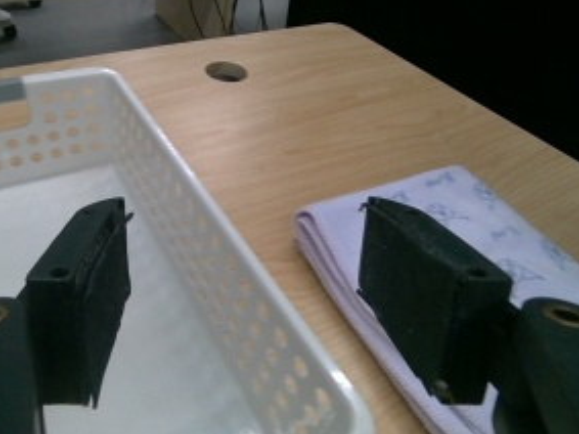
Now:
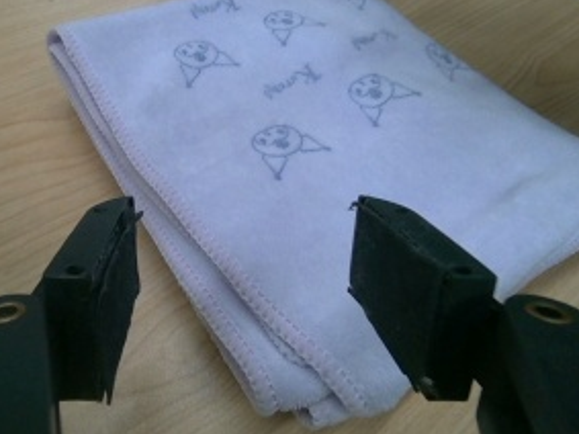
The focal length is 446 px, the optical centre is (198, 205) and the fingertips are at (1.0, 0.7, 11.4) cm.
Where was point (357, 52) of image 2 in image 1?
[495, 242]
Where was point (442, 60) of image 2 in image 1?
[553, 252]
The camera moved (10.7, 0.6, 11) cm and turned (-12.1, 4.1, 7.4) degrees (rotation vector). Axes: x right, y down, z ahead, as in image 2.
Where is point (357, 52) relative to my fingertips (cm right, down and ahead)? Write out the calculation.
Same point in image 1: (495, 242)
Lens distortion: small
With the camera's turn undone = (495, 242) rotated by (12.1, -4.1, -7.4) degrees = (451, 112)
Disparity in x = 451 − 357 = 94 px
Pixels from centre = 451 − 198 = 253 px
Depth = (focal length × move right − pixels from centre × move ahead) ÷ disparity = (446 × 10.7 − 253 × 11) ÷ 94 = (4772.2 − 2783) ÷ 94 = 1989.2 ÷ 94 = 21.2 cm
Right of the camera = (x − centre x) × depth ÷ focal length = (357 − 198) × 21.2 ÷ 446 = 7.6 cm
Down from the camera = (y − centre y) × depth ÷ focal length = (52 − 205) × 21.2 ÷ 446 = -7.3 cm
From the fingertips = (right, down, depth) − fingertips = (7.6, -7.3, 21.2) − (1.0, 0.7, 11.4) = (6.6, -8.0, 9.8) cm
Would closing now pinch that exact spot? no
